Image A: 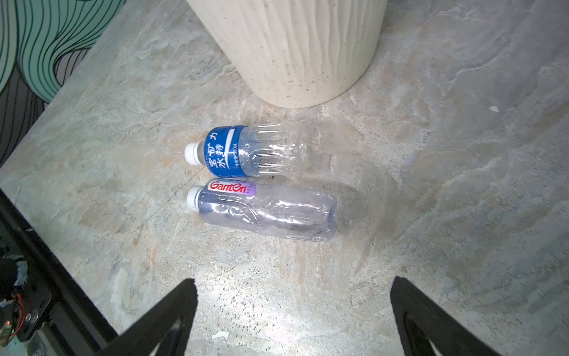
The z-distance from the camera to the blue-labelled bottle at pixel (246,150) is 23.1cm.
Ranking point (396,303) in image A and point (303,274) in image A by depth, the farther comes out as point (303,274) in image A.
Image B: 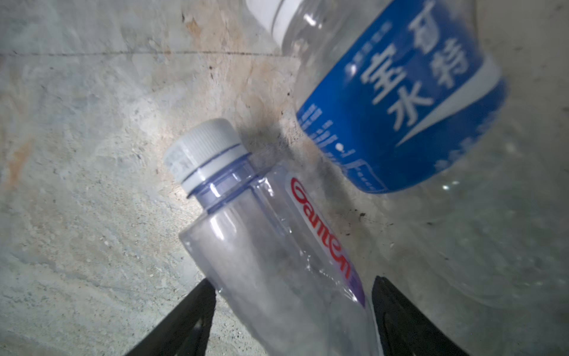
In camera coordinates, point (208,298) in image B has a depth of 8.9cm.
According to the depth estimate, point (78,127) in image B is 11.2cm from the camera.
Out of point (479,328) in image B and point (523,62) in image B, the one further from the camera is point (479,328) in image B.
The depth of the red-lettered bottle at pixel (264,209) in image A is 21.7cm.
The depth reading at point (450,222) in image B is 13.2cm.
